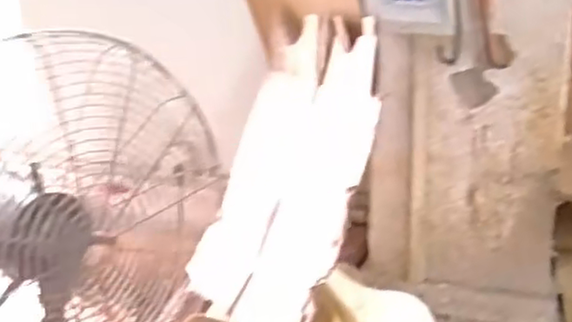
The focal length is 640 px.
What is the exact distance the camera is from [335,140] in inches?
42.40

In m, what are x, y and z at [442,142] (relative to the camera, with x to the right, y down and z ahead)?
(0.281, -0.033, 1.132)

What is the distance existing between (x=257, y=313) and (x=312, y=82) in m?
0.44

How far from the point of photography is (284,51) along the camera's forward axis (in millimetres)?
1382

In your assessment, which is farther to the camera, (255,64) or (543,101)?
(255,64)

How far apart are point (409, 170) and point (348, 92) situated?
208 millimetres

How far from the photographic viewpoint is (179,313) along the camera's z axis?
135.2 cm

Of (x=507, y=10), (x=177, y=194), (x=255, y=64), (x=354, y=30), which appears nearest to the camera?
(x=507, y=10)

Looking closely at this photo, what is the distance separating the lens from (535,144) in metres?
1.09

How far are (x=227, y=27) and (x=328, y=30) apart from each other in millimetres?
916

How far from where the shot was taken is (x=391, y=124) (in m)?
1.16

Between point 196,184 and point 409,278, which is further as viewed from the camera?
point 196,184

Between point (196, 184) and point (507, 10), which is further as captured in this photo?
point (196, 184)

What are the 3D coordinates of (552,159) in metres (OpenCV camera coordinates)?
(0.472, -0.002, 1.100)

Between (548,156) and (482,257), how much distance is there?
0.23 meters

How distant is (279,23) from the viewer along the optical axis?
1.39 metres

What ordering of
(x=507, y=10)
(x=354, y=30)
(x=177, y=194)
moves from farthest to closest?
(x=177, y=194) > (x=354, y=30) > (x=507, y=10)

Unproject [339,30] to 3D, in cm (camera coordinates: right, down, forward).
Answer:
(9.9, -23.9, 117.6)

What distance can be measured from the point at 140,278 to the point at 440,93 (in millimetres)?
665

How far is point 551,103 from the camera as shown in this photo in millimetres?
1052

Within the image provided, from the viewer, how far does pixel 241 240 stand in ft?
4.30

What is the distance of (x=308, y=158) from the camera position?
1155 mm

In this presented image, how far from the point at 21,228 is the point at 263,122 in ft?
1.73
